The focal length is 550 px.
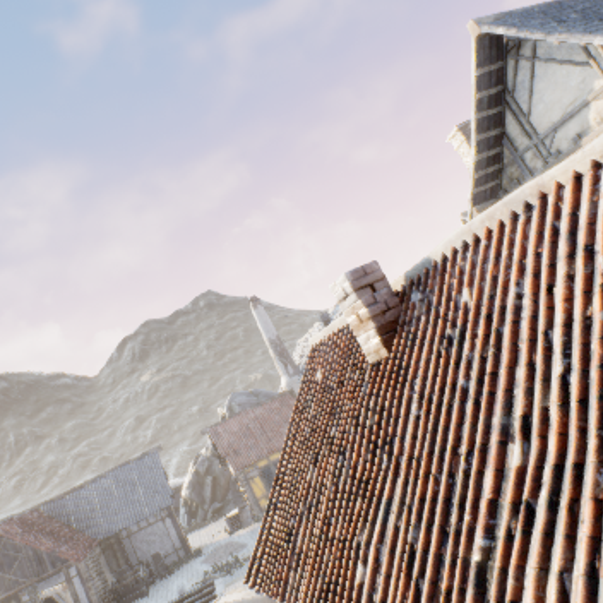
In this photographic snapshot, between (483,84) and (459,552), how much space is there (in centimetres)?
979

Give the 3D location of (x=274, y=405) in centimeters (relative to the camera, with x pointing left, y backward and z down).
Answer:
(189, -3408, 648)

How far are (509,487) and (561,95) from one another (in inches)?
362

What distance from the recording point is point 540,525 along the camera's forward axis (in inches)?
151

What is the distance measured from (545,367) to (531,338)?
0.37 m

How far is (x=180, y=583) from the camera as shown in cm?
2423

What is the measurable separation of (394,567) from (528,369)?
2168 millimetres

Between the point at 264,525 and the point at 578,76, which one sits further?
the point at 578,76

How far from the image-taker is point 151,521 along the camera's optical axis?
1137 inches

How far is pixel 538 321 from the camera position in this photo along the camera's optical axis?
190 inches

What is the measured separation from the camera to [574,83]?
10.8 metres

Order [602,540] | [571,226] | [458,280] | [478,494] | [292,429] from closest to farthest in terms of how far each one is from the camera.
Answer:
[602,540] → [478,494] → [571,226] → [458,280] → [292,429]

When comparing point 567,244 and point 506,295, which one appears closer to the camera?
point 567,244

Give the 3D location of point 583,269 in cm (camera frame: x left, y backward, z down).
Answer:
(-208, -450, -23)

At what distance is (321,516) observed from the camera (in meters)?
6.94

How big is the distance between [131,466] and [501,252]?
96.2 ft

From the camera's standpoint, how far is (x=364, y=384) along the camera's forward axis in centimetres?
741

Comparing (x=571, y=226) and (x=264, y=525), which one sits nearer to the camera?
(x=571, y=226)

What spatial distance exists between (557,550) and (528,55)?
1027 centimetres

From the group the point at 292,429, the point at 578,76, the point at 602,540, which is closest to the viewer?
the point at 602,540

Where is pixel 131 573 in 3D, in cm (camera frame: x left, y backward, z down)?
(852, -2602, 1343)

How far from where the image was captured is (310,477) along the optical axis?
310 inches

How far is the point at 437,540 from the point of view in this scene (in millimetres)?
4730
